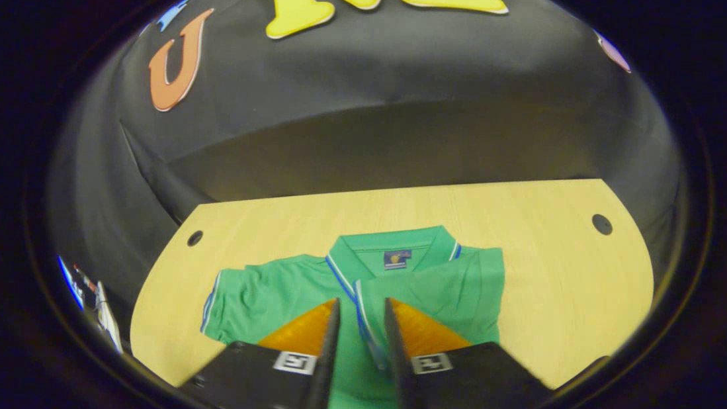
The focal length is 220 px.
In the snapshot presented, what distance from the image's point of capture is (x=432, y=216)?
32.5cm

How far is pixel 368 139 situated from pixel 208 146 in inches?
13.14

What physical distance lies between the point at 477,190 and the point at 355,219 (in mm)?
233

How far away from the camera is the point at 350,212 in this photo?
0.367 m

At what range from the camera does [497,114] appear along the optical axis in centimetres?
23.3

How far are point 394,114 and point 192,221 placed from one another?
57.7 centimetres

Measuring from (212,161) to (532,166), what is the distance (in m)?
0.651

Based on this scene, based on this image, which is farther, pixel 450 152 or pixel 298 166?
pixel 298 166

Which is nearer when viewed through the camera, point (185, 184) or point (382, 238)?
point (382, 238)

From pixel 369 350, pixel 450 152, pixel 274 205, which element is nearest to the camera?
pixel 369 350

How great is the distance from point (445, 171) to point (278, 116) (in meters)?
0.296

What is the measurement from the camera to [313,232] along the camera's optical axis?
34.0 centimetres

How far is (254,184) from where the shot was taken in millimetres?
421

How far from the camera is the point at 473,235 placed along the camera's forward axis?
0.905 ft

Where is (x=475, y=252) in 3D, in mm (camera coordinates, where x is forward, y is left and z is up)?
(242, -146, -70)

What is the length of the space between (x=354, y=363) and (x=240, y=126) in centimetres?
42.1

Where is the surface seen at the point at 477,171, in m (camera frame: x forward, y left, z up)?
(0.332, -0.202, 0.068)

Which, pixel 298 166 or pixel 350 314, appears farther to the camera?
pixel 298 166

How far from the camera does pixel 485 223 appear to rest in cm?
28.9

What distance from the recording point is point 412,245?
0.914ft

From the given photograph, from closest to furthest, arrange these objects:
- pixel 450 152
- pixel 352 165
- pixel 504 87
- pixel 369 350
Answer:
pixel 369 350, pixel 504 87, pixel 450 152, pixel 352 165

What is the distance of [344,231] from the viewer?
33.1cm

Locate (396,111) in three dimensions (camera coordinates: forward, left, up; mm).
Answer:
(262, -45, 145)
